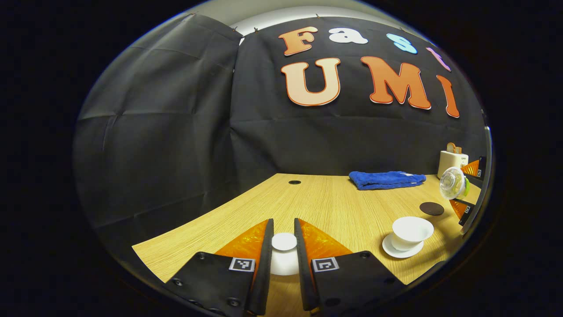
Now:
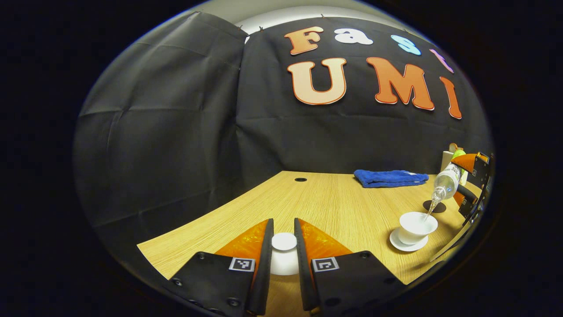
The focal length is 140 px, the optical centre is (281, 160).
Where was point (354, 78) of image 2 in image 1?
[348, 78]
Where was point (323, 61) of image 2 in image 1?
[316, 62]
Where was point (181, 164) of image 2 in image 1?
[174, 167]
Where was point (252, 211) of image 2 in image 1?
[243, 215]
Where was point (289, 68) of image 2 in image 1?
[283, 69]
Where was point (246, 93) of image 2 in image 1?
[240, 95]
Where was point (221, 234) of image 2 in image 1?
[210, 237]
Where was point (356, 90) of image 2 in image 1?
[351, 91]
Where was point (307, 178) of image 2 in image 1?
[301, 180]
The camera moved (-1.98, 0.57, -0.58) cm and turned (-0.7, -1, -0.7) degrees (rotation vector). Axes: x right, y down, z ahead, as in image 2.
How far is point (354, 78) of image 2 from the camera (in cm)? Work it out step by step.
Same point in image 1: (348, 78)
Lens distortion: too large to triangulate
Depth: about 52.7 cm
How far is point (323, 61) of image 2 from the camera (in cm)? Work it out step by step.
Same point in image 1: (316, 62)
Lens distortion: too large to triangulate
Depth: about 56.8 cm
